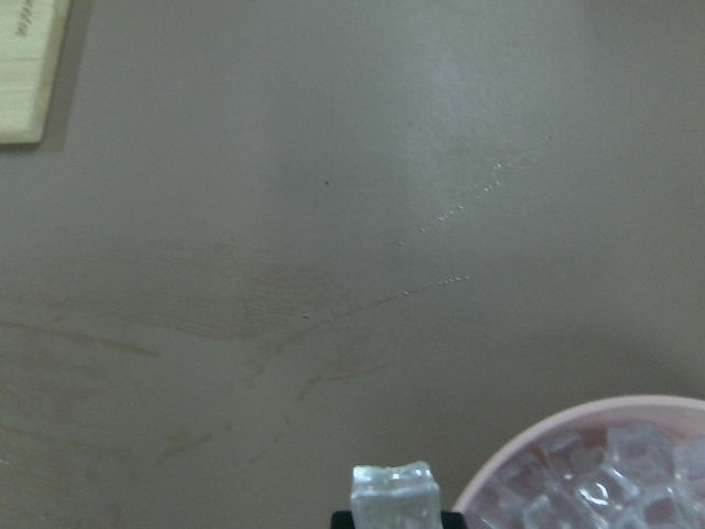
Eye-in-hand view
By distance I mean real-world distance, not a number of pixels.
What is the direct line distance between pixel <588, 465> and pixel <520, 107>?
23.8cm
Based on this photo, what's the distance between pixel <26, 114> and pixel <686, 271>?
47.5cm
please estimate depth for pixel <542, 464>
24.6cm
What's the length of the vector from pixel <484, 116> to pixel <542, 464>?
23.2cm
